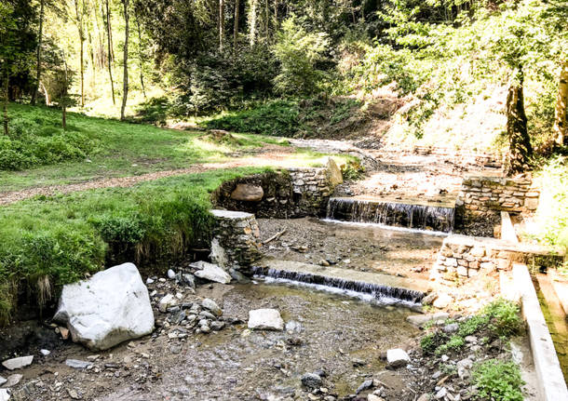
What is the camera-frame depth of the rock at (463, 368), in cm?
368.6
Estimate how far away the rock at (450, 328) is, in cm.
463.9
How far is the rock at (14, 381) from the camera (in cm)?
395.5
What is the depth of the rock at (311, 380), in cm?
406.6
